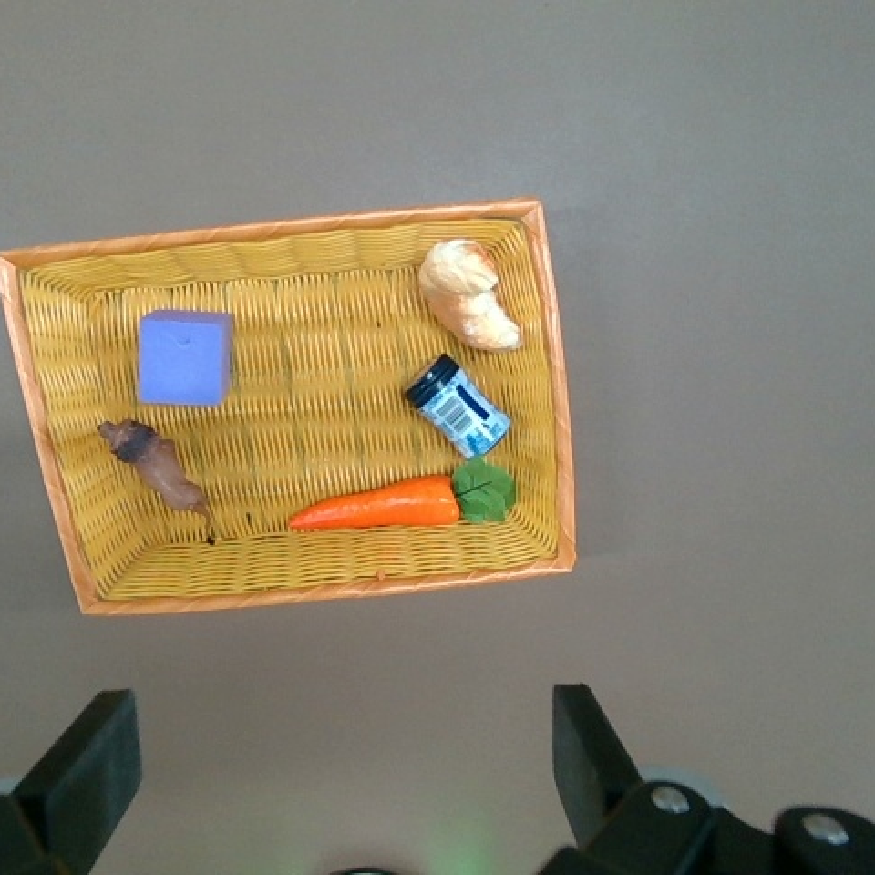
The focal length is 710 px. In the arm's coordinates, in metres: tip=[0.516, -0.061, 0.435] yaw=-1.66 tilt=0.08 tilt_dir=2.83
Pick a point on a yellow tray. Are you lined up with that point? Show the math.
Yellow tray: pixel (46, 440)
Spot straight below the gripper: (384, 414)
Offset right in the picture ≈ -0.247 m
Offset up in the picture ≈ -0.004 m
Picture right, in the arm's axes = (cos(yaw), sin(yaw)) = (cos(-1.66), sin(-1.66)) = (-0.089, -0.996)
Picture up, in the arm's axes = (-sin(yaw), cos(yaw)) = (0.996, -0.089)
Move = offset right × picture right + offset up × picture up = -0.247 × (-0.089, -0.996) + (-0.004) × (0.996, -0.089) = (0.018, 0.246) m
Target = tip + move = (0.516, -0.061) + (0.018, 0.246) = (0.534, 0.185) m
Length of the move = √(0.018² + 0.246²) = 0.247 m
Lined up (within 0.02 m)? 0.247 ≥ 0.02, so no
